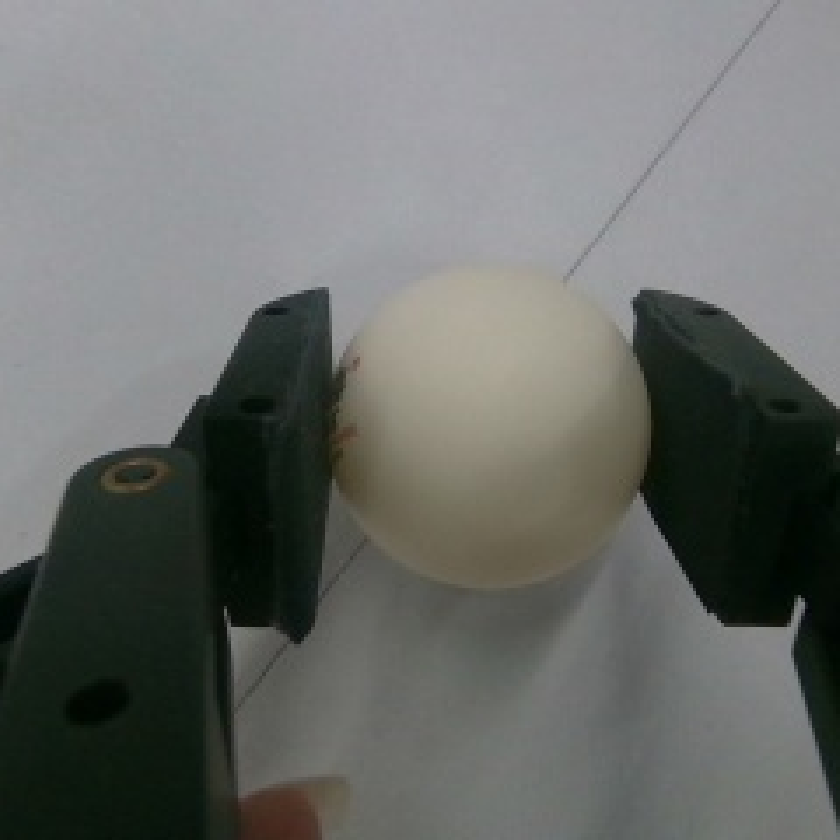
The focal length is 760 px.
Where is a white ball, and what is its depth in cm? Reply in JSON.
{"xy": [491, 407], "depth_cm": 7.3}
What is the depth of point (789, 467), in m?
0.08
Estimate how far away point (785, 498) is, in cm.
7.8
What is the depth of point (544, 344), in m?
0.08
